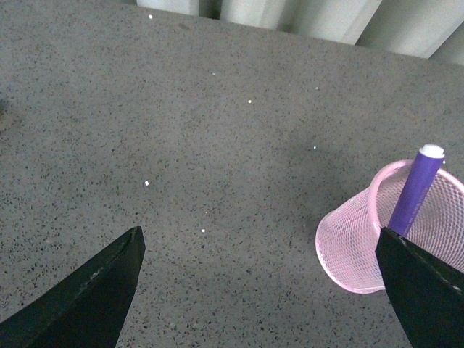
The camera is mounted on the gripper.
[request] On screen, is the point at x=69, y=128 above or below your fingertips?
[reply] above
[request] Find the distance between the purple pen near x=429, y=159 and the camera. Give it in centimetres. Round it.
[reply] 16 cm
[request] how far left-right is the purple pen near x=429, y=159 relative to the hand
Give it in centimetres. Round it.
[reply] 10 cm right
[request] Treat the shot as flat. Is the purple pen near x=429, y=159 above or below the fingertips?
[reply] above
